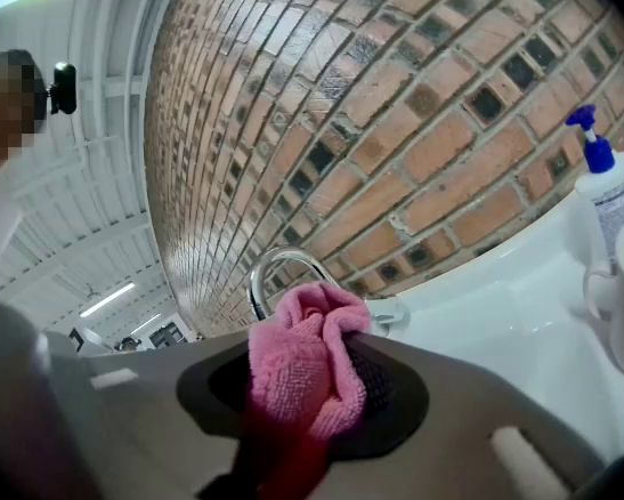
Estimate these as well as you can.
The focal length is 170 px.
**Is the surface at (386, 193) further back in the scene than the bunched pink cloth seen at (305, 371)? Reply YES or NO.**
YES

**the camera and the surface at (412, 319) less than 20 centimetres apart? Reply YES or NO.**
NO

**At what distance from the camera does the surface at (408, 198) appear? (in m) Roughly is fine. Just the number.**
0.24

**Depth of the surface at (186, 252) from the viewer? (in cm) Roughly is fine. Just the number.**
101

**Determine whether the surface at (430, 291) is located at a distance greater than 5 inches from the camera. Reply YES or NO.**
YES

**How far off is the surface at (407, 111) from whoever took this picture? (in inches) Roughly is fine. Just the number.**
7

